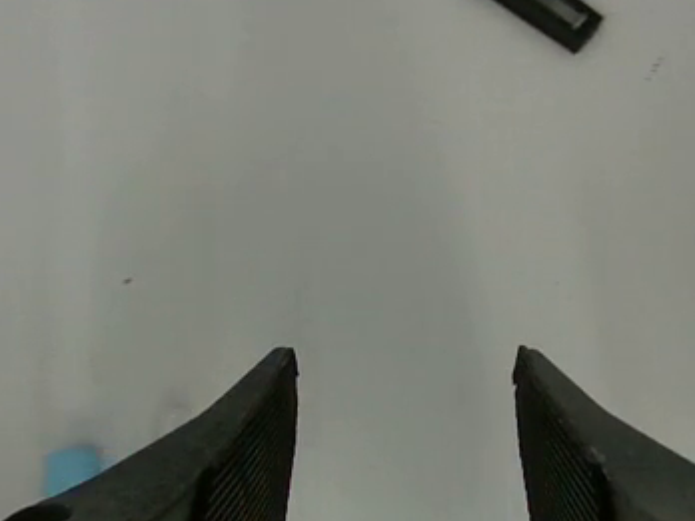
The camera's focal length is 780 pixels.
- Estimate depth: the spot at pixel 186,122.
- The spot at pixel 186,122 sits about 16.2 in away.
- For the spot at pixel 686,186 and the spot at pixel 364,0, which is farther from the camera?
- the spot at pixel 364,0
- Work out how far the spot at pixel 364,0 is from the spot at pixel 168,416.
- I'd say 9.1 in.
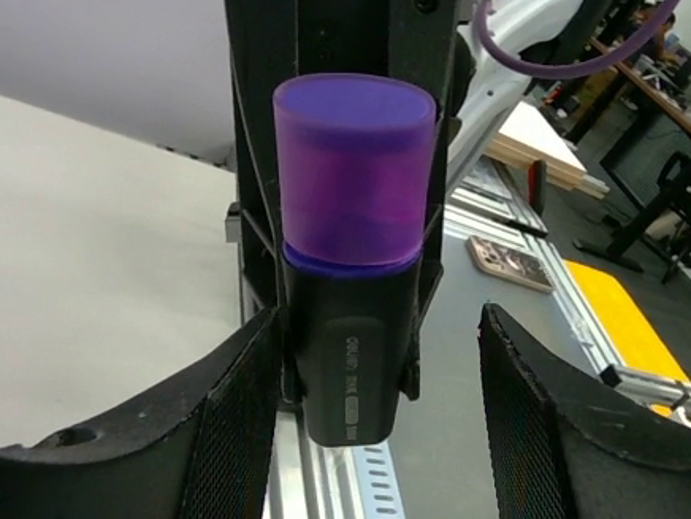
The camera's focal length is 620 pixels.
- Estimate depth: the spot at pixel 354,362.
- The spot at pixel 354,362 sits about 5.4 in away.
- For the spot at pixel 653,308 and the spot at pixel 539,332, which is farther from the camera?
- the spot at pixel 653,308
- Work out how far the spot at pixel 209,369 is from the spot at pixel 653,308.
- I'd say 148.3 in.
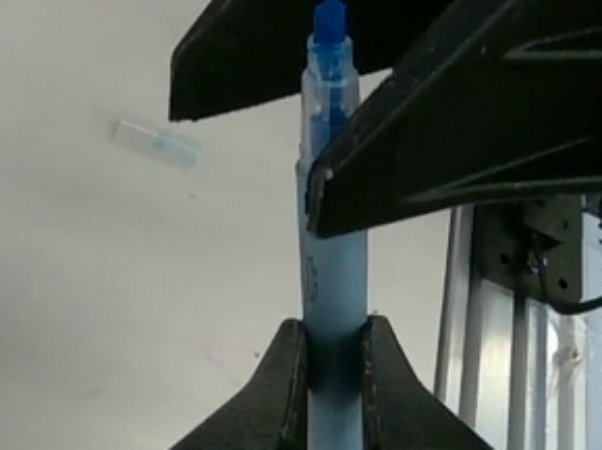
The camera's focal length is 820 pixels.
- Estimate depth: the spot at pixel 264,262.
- The spot at pixel 264,262 sits about 15.0 in away.
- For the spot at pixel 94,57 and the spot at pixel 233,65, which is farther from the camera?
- the spot at pixel 94,57
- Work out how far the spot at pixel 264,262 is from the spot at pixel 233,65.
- I'd say 9.6 in.
